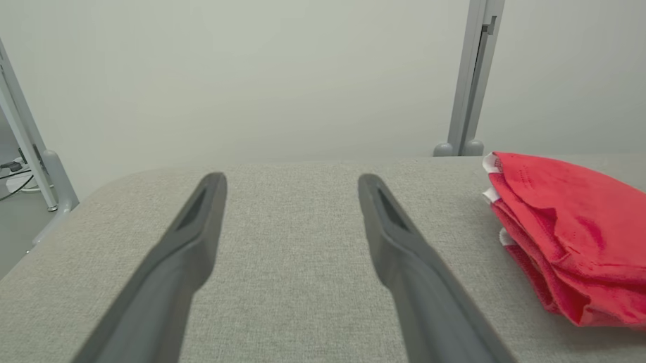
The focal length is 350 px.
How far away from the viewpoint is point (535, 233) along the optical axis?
10.17 inches

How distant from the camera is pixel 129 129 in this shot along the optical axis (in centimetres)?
78.5

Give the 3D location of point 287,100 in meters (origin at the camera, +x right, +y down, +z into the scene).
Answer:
(-0.075, -0.178, 0.738)

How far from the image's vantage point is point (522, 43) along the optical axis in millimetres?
673

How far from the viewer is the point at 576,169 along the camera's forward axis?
0.311 metres

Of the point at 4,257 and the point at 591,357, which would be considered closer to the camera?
the point at 591,357

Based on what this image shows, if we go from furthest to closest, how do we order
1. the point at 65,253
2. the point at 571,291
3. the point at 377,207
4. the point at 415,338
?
the point at 65,253 > the point at 571,291 > the point at 377,207 > the point at 415,338

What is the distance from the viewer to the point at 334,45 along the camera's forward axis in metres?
0.671

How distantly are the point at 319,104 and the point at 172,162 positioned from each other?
0.393m

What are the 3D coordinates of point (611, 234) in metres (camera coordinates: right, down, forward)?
(0.198, 0.036, 0.244)

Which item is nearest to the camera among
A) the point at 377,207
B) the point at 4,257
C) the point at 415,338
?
the point at 415,338

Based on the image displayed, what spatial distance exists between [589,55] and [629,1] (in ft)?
0.363

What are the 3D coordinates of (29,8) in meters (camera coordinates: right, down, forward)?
(-0.604, -0.356, 0.638)

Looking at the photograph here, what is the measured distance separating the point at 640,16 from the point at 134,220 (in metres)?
0.929

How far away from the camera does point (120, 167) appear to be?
2.767 feet

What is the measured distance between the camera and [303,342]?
255 millimetres

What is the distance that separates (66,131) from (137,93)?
0.232 metres

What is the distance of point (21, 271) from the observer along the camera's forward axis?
1.123ft

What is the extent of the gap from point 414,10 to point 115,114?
0.685m

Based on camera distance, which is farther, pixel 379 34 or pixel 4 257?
pixel 4 257

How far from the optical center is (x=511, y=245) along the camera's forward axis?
31.8 cm

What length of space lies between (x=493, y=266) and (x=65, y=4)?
2.808 ft

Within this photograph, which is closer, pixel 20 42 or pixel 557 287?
pixel 557 287
